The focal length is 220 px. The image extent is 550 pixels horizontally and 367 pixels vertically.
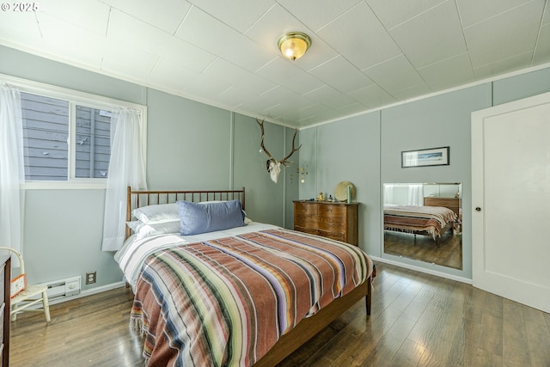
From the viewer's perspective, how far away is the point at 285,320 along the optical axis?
4.35 feet

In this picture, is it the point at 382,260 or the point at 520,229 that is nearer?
the point at 520,229

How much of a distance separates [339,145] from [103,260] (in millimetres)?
4061

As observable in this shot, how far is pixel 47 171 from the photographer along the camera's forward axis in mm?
2322

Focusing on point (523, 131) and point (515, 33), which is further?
point (523, 131)

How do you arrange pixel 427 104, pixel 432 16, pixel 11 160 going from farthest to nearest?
pixel 427 104
pixel 11 160
pixel 432 16

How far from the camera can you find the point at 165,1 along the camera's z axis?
1610 mm

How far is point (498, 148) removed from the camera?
257cm

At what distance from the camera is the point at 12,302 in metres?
1.76

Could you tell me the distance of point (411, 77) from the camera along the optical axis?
108 inches

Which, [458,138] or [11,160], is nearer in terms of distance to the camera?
[11,160]

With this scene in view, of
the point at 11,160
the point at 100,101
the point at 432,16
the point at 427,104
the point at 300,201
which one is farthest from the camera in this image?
the point at 300,201

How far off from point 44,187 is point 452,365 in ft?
12.8

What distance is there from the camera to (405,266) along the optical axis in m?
3.41

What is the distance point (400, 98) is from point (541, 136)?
5.20 ft

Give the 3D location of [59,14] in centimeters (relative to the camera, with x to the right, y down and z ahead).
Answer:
(-171, -135, 175)

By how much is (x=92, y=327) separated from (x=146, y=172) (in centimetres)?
172

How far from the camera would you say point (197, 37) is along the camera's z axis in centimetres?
200

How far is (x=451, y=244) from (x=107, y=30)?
182 inches

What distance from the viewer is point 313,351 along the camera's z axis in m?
1.68

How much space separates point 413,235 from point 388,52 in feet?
8.73

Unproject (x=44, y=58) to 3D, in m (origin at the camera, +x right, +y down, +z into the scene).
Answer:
(-2.39, -1.30, 2.27)

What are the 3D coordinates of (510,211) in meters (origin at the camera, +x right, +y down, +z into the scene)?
(2.67, 0.32, 2.49)
